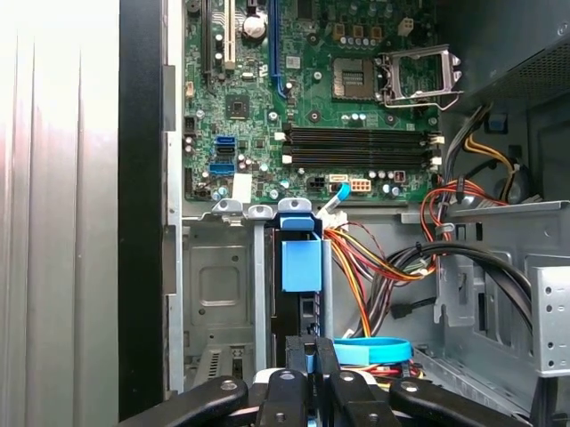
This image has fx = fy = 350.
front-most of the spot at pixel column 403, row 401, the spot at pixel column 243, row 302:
The spot at pixel column 403, row 401
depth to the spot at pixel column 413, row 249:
0.30 m
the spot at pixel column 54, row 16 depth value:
0.33 m
